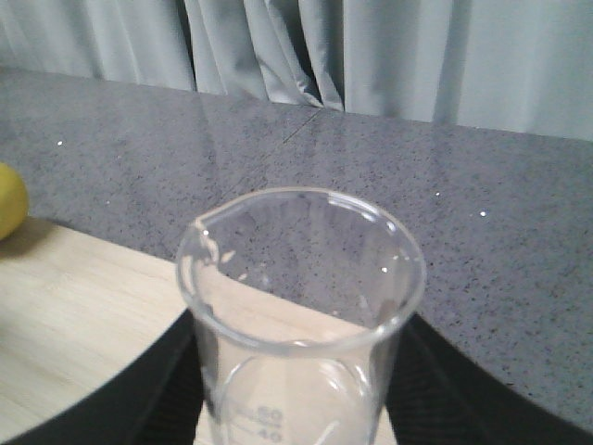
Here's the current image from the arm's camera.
depth order pixel 137,420 vs pixel 85,81 - farther: pixel 85,81
depth to pixel 188,50: 644 mm
camera depth of pixel 309,95: 569 mm
viewer distance to pixel 329,90: 553 mm
pixel 214,400 depth from viewpoint: 99 mm
camera range to pixel 229,217: 100 mm
